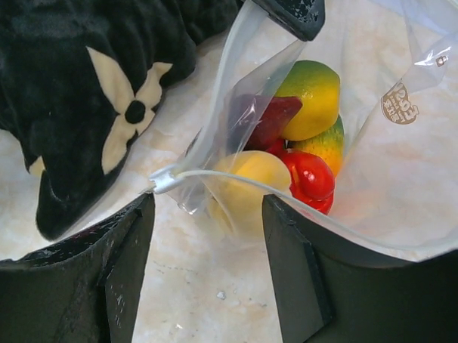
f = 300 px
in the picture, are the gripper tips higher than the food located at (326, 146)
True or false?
false
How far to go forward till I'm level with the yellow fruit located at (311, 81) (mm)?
approximately 134 millimeters
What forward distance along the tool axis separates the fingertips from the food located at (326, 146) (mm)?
approximately 115 millimeters
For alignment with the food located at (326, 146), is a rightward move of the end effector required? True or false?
true
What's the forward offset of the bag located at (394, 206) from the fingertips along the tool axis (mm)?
approximately 101 millimeters
